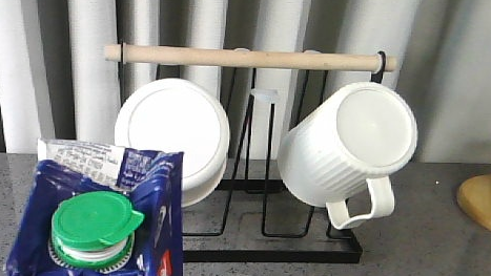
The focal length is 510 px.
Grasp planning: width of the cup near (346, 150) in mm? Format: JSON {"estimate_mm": 114}
